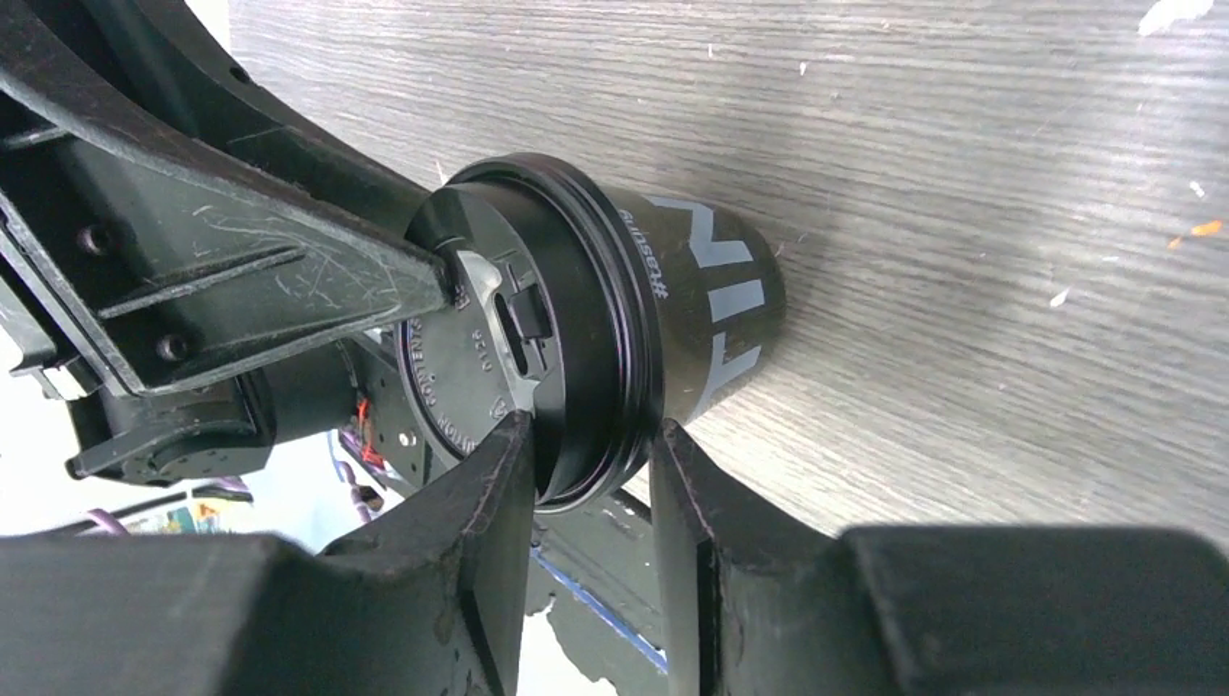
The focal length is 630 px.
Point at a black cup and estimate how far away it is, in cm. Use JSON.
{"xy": [607, 326], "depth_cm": 12.8}
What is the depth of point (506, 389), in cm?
14.3
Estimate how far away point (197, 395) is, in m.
0.33
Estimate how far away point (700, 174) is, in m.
0.22
